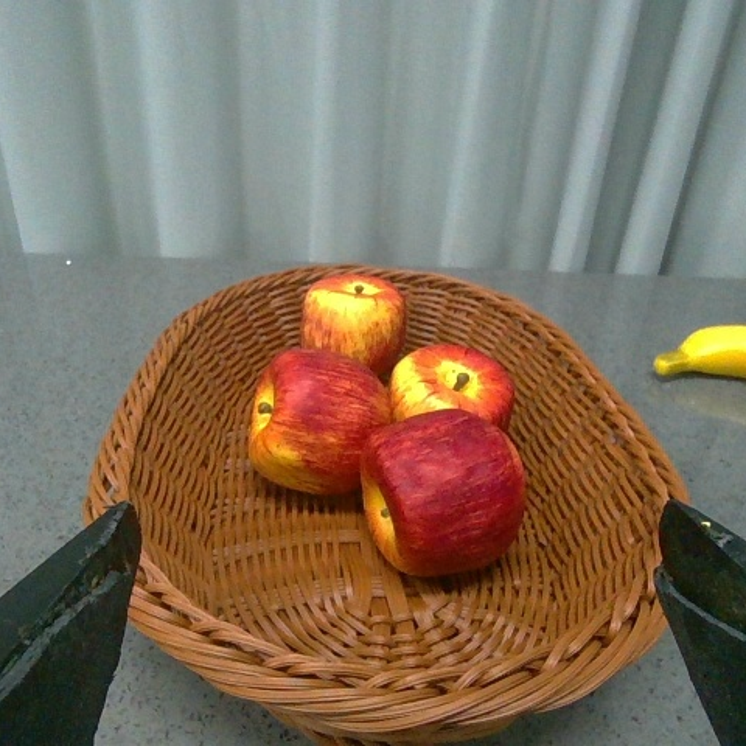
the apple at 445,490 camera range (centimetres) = 23
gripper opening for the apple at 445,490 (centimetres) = 7
